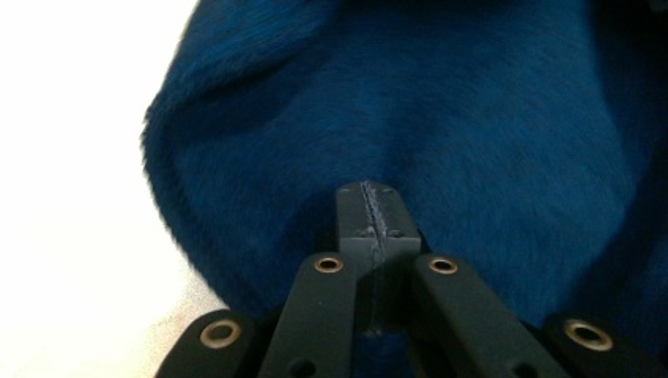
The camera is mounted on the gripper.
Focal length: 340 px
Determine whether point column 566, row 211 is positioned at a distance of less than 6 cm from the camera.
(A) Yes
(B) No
B
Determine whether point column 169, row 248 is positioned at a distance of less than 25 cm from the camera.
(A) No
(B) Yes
B
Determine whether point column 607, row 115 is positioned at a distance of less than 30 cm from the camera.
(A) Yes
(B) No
A
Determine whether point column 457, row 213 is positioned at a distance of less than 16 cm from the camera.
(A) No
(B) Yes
B
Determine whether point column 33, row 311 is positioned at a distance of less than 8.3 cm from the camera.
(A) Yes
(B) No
B
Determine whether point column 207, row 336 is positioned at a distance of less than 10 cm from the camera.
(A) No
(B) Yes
B
